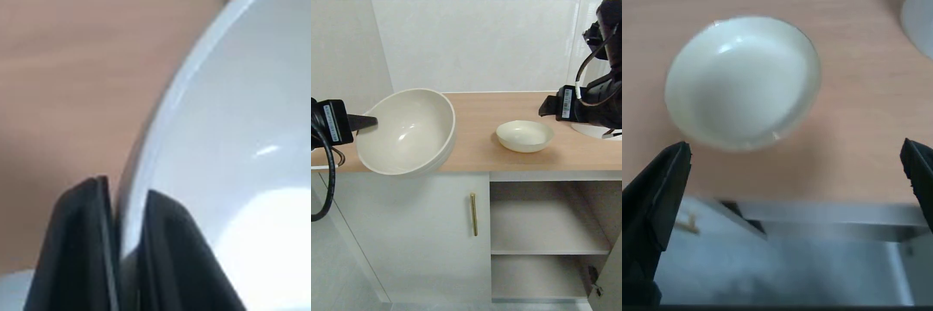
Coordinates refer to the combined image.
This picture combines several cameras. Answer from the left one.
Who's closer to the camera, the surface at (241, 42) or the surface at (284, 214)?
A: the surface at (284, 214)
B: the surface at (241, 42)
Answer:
B
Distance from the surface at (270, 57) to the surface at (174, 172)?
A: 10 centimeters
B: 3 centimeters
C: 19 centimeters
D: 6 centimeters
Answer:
B
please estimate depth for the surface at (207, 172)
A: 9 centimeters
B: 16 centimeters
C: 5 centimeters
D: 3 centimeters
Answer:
B
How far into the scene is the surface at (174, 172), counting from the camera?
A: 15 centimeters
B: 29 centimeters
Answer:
A
